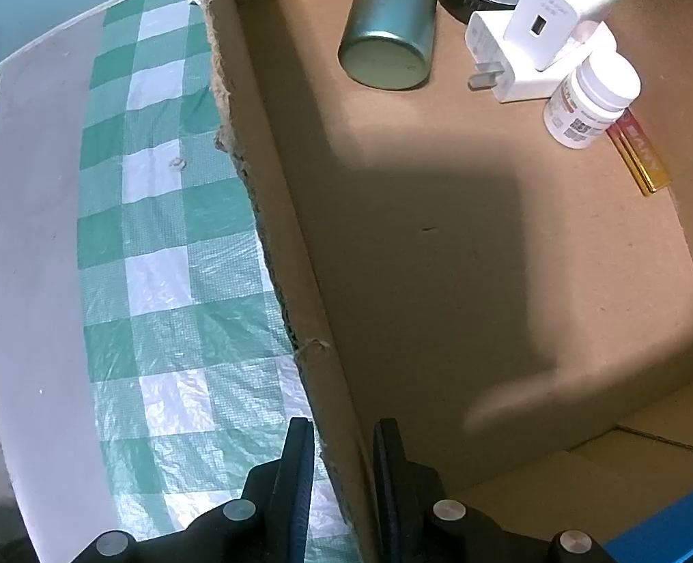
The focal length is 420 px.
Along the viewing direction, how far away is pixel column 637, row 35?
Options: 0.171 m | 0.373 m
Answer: 0.171 m
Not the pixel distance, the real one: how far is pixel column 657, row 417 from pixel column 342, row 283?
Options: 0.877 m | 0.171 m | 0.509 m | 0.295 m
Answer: 0.171 m
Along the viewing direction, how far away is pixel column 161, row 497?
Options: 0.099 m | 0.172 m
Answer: 0.172 m
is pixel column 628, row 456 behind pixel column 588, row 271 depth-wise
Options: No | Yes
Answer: No
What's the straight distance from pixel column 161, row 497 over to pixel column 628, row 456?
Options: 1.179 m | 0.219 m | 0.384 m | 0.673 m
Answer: 0.219 m
